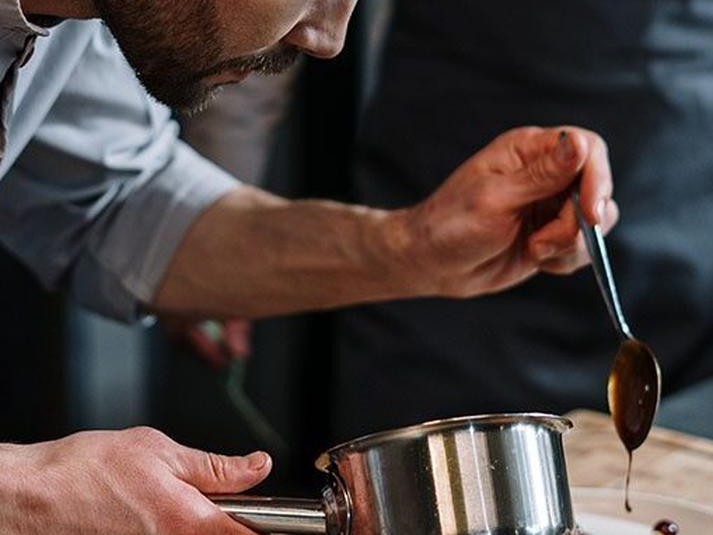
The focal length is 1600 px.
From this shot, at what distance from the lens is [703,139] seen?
2332 millimetres

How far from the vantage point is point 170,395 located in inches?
151

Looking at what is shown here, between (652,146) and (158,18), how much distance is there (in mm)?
1105

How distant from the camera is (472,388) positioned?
7.74 feet

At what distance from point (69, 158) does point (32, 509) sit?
2.21 feet

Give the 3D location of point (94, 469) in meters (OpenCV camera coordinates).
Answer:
(-0.19, 0.15, 1.16)

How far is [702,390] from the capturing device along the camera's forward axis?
1989mm

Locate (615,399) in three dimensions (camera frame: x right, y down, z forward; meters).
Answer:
(0.26, 0.13, 1.58)

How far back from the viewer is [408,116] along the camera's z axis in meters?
2.39

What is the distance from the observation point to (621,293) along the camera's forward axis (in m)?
2.33

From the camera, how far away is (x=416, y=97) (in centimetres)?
238

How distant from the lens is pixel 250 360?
3.47 meters

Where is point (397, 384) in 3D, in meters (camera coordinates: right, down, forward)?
(0.06, 0.18, 2.40)

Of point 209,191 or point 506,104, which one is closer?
point 209,191

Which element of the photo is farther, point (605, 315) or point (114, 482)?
point (605, 315)

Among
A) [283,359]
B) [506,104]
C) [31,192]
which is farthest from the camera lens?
[283,359]

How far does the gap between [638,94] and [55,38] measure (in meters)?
0.99

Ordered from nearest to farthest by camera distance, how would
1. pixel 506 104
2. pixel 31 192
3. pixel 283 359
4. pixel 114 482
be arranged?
pixel 114 482 → pixel 31 192 → pixel 506 104 → pixel 283 359

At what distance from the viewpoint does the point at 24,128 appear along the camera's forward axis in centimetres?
158

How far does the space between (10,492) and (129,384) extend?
255cm

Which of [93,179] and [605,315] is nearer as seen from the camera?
[93,179]

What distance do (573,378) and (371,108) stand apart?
512 mm

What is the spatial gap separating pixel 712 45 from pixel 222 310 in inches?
35.2
